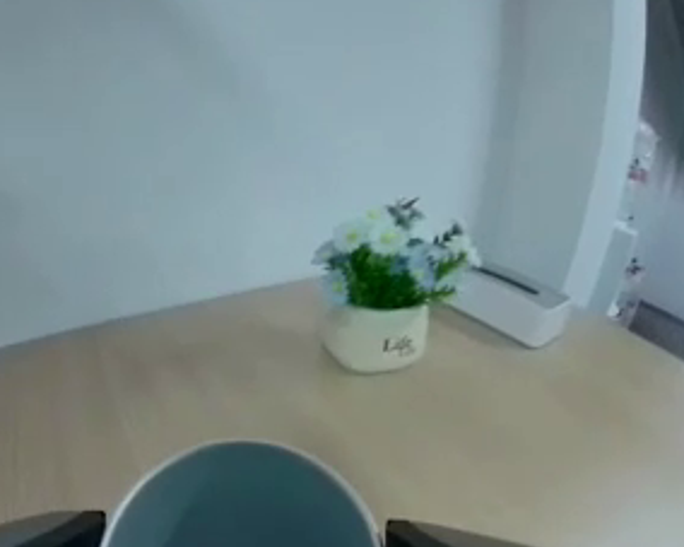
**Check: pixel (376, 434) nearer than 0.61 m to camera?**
yes

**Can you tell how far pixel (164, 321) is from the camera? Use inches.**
19.5 in

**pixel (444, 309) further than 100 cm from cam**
no

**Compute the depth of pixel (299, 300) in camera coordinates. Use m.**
0.609 m

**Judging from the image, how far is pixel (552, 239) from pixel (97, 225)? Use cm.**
113.0 cm

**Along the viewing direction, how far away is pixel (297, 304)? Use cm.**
59.1 cm

